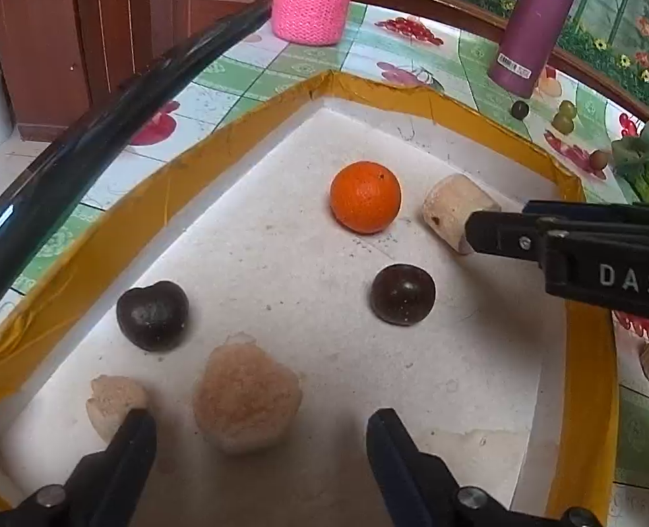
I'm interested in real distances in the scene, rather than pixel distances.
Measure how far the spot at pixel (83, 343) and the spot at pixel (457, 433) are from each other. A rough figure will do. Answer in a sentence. From the spot at pixel (83, 343) to the spot at pixel (457, 433) it is 15 centimeters.
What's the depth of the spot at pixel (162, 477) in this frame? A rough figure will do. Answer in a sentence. The camera sees the spot at pixel (162, 477) at a depth of 11 centimeters.
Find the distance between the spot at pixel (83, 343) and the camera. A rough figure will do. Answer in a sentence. The spot at pixel (83, 343) has a depth from the camera of 13 centimeters.
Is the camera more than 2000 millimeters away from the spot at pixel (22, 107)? no
